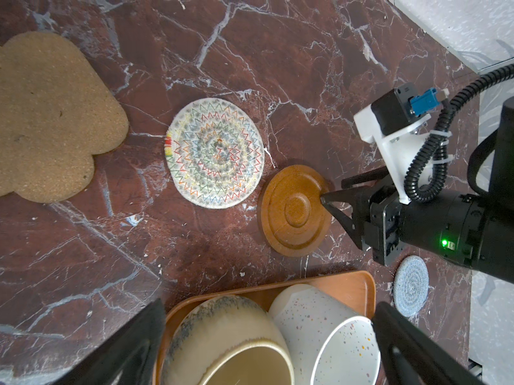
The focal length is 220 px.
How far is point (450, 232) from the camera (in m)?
0.174
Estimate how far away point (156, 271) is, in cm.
20.6
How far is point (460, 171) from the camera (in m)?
0.505
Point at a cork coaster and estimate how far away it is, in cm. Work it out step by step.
Location: (27, 116)
Edge pixels: (44, 32), (44, 202)
Apparent span = 202 - 32 = 170 px
True span ~ 12.0 cm
Distance from the camera = focal length * true span / apparent span = 220 * 12.0 / 170 = 15.5 cm
